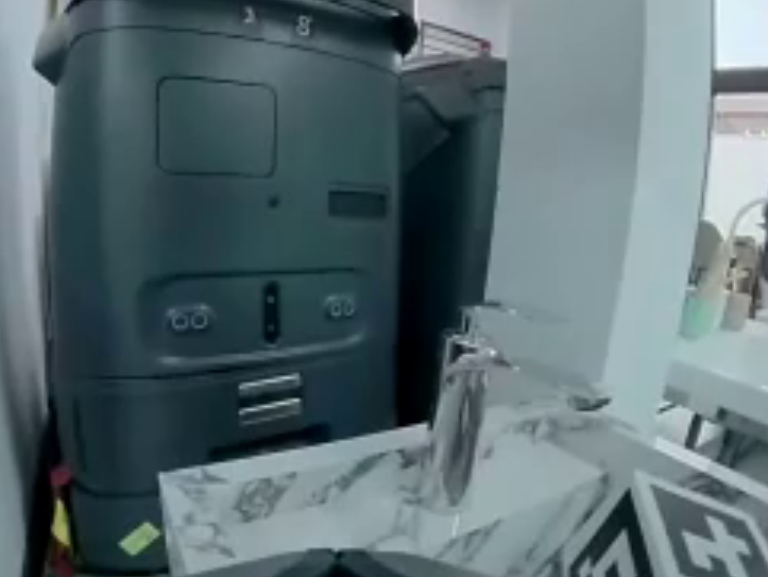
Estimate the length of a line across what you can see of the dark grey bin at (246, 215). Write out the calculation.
True size ≈ 52.8 cm
Edge pixels: (46, 250), (399, 250)
Apparent size = 399 - 46 = 353 px
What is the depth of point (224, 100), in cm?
57.3
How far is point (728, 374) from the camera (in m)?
0.66
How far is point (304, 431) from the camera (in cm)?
75.6
